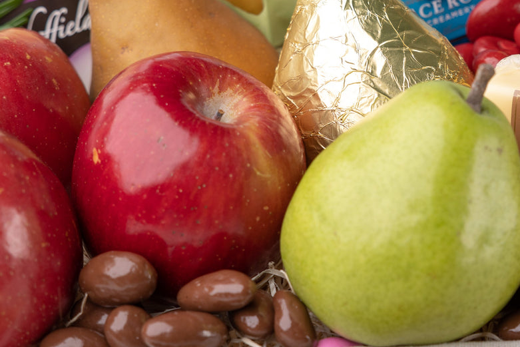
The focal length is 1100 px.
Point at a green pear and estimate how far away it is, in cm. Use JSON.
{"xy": [412, 219], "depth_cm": 29.5}
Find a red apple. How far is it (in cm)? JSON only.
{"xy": [187, 168], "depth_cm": 32.1}
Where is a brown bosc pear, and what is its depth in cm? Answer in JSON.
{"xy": [157, 4], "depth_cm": 39.6}
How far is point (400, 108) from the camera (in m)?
0.309
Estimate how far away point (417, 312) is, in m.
0.299
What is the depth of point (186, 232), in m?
0.324
